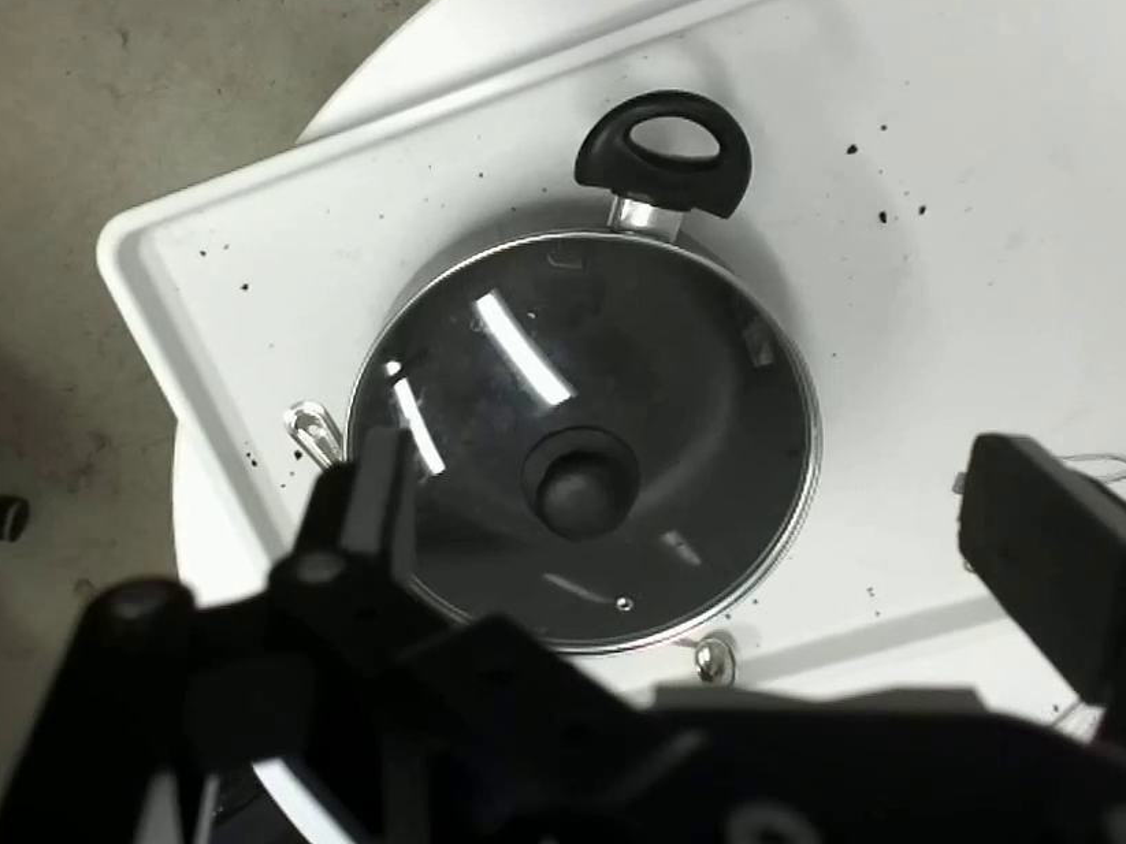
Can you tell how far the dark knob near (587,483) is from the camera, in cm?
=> The dark knob near (587,483) sits about 48.3 cm away.
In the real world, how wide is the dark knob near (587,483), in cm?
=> roughly 4.4 cm
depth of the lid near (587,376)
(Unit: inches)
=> Its depth is about 22.4 in.
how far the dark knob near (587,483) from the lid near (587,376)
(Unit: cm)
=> It comes to 9.9 cm.
